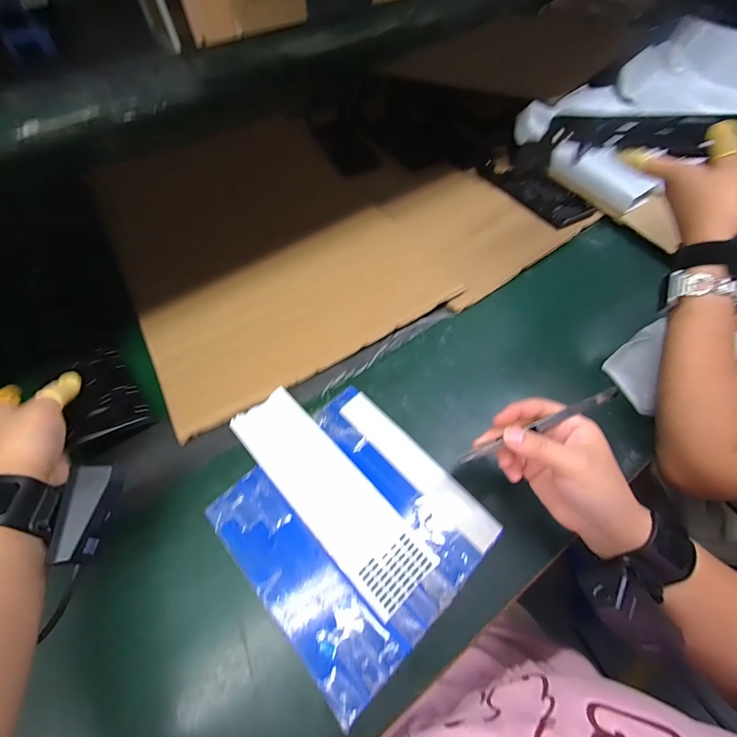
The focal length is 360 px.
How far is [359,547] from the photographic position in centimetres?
31.4

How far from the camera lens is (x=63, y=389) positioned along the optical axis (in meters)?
0.326

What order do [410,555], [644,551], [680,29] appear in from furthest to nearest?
[680,29]
[410,555]
[644,551]

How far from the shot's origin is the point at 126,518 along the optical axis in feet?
1.066

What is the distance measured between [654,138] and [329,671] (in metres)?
0.606

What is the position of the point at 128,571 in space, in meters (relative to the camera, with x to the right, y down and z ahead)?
(-0.207, 0.175, 0.308)

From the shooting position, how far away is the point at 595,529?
266 millimetres

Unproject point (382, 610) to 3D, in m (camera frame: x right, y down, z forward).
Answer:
(0.011, 0.197, 0.291)

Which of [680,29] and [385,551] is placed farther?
[680,29]

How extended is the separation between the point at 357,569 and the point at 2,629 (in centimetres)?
22.8

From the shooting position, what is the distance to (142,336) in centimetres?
45.3

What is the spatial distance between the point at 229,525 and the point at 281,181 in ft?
1.669

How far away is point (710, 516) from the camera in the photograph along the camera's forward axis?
0.491 metres

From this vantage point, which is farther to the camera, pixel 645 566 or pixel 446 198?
pixel 446 198

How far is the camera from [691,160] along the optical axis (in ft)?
1.173

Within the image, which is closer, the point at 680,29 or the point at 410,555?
the point at 410,555

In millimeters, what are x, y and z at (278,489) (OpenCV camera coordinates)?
(-86, 115, 341)

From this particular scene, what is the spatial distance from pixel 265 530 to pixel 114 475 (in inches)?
5.20

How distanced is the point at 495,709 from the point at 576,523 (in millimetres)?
136

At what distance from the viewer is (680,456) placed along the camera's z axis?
337mm

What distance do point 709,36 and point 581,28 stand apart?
504mm

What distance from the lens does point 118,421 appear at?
37.3 centimetres

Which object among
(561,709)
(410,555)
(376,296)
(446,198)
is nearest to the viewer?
(561,709)
